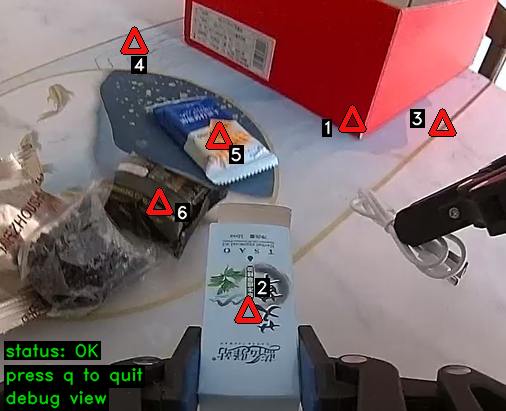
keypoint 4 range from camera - 46 centimeters.
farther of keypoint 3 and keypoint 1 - Keypoint 3.
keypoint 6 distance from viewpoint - 25 centimeters.
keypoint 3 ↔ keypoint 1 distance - 12 centimeters.
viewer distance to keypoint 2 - 14 centimeters.
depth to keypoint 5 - 32 centimeters.
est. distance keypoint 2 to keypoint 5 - 20 centimeters.
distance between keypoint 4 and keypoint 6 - 28 centimeters.
